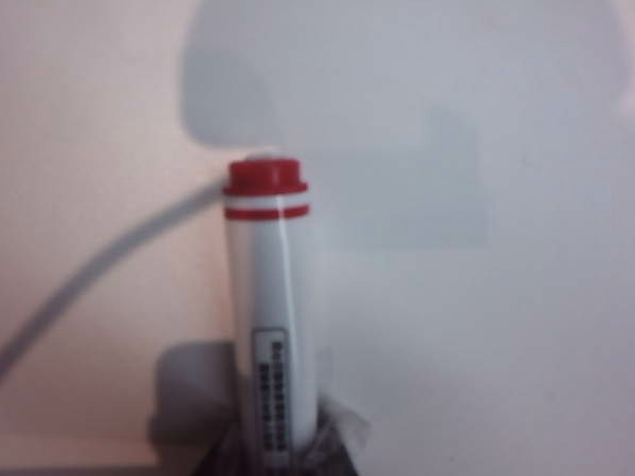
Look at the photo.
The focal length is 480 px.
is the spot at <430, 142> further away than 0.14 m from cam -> no
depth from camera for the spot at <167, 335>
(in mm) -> 100 mm or so.
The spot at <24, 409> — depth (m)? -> Its depth is about 0.104 m.
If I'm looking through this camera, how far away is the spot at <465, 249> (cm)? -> Estimated at 9.5 cm.
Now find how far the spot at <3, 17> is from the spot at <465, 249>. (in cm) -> ~9.5 cm
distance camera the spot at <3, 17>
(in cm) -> 8.5 cm, roughly.
